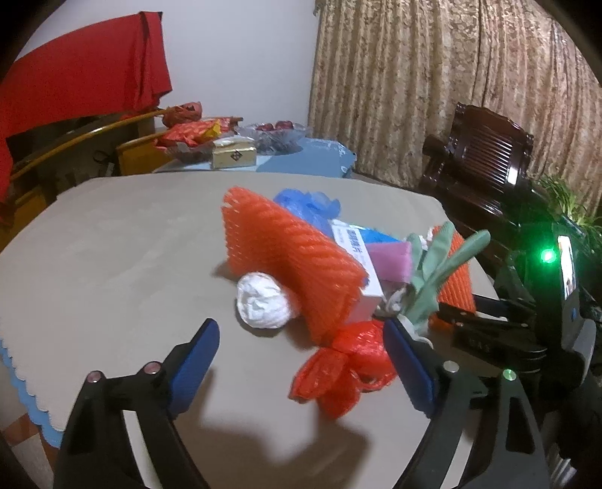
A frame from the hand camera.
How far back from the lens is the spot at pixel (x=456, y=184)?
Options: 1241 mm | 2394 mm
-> 1241 mm
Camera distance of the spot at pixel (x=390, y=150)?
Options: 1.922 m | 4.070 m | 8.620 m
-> 1.922 m
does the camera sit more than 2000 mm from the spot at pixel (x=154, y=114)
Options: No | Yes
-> No
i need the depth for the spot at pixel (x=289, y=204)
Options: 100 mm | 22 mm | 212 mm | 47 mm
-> 212 mm
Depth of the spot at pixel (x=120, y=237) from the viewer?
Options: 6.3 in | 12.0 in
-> 12.0 in
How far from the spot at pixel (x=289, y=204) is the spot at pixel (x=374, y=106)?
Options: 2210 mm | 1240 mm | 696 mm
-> 2210 mm
